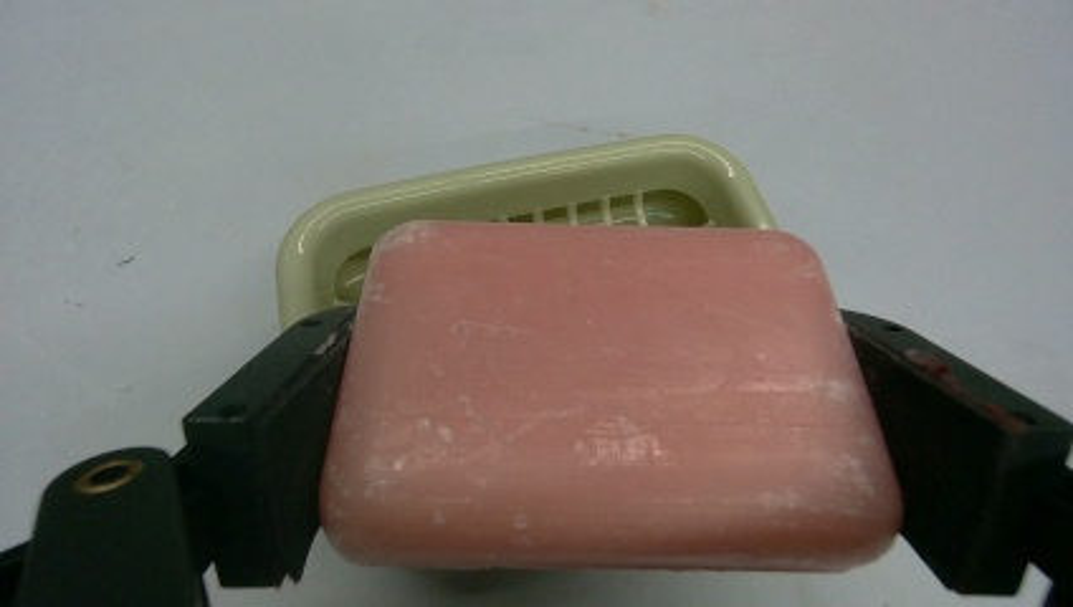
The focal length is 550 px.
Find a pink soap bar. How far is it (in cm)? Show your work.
Location: (606, 413)
Opposite edges: (340, 395), (866, 395)
Apparent size = 866 - 340 = 526 px
Actual size ≈ 7.1 cm
Distance = focal length × actual size / apparent size = 550 × 7.1 / 526 = 7.4 cm
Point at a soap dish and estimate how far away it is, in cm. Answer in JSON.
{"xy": [664, 180], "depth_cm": 15.3}
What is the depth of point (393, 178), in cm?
17.8
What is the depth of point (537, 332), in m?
0.08
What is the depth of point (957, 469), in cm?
6.6
